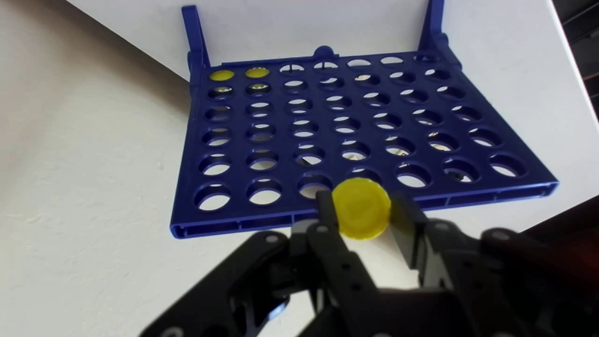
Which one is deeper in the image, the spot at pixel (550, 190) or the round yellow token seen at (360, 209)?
The spot at pixel (550, 190) lies farther out.
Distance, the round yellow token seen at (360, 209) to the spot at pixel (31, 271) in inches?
Just about 9.3 in.
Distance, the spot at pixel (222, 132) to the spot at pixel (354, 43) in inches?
I'd say 8.6 in.
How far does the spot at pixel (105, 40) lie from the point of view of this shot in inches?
Looks like 15.2 in.
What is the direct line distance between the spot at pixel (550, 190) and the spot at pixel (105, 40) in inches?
That's roughly 17.6 in.
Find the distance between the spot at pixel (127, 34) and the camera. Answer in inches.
Somewhere near 14.3 in.
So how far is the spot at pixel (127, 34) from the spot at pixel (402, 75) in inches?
They're about 11.3 in apart.
